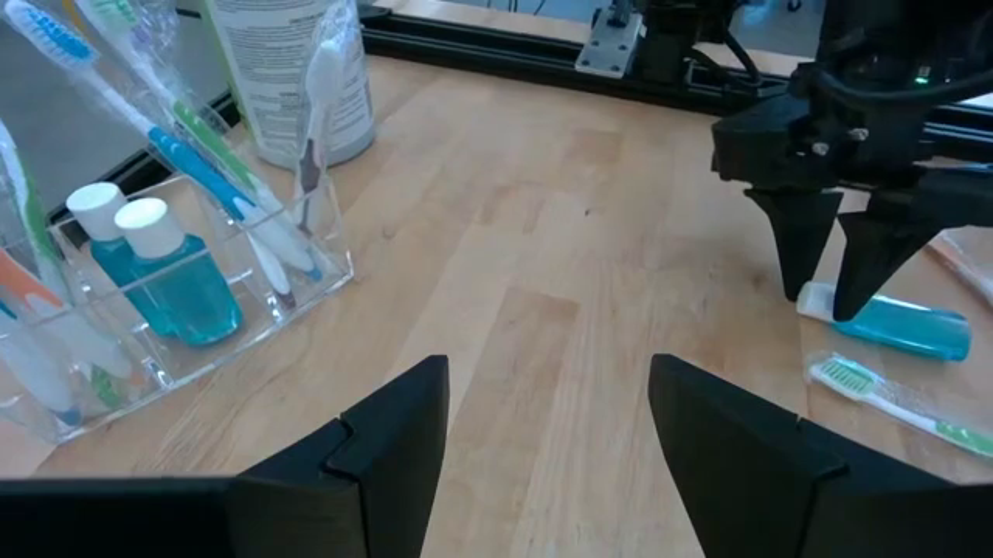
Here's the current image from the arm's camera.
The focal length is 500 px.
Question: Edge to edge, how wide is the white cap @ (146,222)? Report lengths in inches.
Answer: 0.9 in

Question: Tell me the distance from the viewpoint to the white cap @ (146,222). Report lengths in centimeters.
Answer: 22.9 cm

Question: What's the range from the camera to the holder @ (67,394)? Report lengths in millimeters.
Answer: 234 mm

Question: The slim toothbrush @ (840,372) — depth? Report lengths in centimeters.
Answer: 28.0 cm

